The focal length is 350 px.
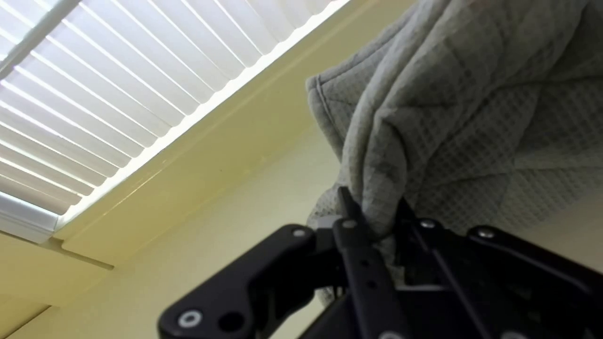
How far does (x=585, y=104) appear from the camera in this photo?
0.540ft

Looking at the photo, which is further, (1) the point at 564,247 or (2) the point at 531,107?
(1) the point at 564,247

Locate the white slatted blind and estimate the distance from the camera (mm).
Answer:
(141,70), 327 mm

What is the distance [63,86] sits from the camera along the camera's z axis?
31.8 cm

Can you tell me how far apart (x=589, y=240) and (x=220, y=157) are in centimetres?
33.8

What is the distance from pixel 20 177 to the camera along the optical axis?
371 millimetres

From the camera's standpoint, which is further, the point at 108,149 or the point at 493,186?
the point at 108,149

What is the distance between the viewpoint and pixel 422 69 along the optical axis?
136 mm

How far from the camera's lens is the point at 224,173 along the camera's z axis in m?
0.420

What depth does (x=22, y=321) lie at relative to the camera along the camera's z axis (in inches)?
21.00

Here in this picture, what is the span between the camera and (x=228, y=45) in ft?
1.084

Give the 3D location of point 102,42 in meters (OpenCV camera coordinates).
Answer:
(-0.175, -0.112, 0.301)

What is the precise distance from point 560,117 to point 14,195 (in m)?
0.501

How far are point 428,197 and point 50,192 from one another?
0.415m

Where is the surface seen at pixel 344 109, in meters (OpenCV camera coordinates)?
(0.024, -0.037, 0.204)

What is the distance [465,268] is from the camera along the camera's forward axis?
9.4 centimetres

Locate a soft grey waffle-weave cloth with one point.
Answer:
(471, 117)

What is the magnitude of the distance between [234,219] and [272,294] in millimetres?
303

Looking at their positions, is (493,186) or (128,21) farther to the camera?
(128,21)
